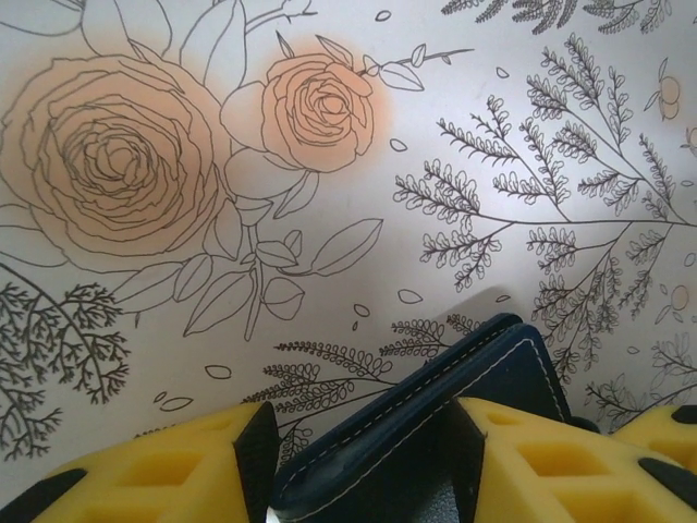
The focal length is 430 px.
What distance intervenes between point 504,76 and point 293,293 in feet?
0.26

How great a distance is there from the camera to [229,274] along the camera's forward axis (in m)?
0.09

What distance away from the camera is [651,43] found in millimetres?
133

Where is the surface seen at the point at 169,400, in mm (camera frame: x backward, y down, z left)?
(-87, 28, 38)

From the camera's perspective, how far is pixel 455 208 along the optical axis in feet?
0.36

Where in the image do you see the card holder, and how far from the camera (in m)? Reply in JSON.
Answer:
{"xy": [436, 414], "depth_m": 0.094}

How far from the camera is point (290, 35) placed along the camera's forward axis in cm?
9.1

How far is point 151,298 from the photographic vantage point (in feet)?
0.28

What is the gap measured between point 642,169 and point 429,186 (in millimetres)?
80

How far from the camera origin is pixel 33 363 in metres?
0.08

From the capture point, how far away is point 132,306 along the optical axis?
3.26 inches

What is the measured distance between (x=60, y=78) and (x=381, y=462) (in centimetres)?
9.7

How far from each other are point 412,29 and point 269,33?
0.04 m

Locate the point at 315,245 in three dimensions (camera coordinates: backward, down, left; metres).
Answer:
(-0.096, -0.004, 0.008)

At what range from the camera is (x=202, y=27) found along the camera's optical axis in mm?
84

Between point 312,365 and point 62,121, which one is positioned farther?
point 312,365

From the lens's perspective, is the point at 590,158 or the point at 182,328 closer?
the point at 182,328

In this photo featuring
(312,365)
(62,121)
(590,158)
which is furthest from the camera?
(590,158)
